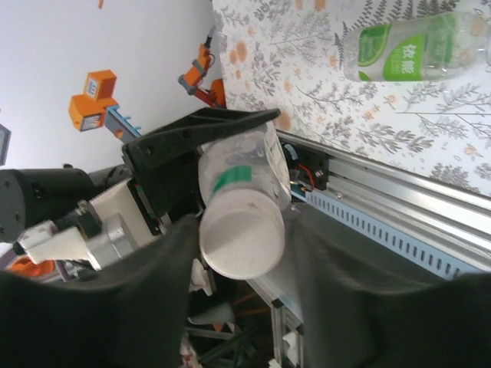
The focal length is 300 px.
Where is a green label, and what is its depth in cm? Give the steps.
Location: (235, 174)
Endpoints: (216, 182), (251, 171)
Size in the image = √((251 - 216)² + (182 - 171)²) = 37 px
Actual size ≈ 2.1 cm
Distance from the camera = focal length · actual size / size in the image = 300 · 2.1 / 37 = 17.0 cm
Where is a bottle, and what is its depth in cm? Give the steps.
Location: (439, 46)
Endpoints: (412, 19), (422, 80)
Size in the image = √((422 - 412)² + (80 - 19)²) = 62 px
Actual size ≈ 5.7 cm
Distance from the camera = focal length · actual size / size in the image = 300 · 5.7 / 62 = 27.6 cm
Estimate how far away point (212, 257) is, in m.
0.137
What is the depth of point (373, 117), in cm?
40.8
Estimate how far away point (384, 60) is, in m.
0.308
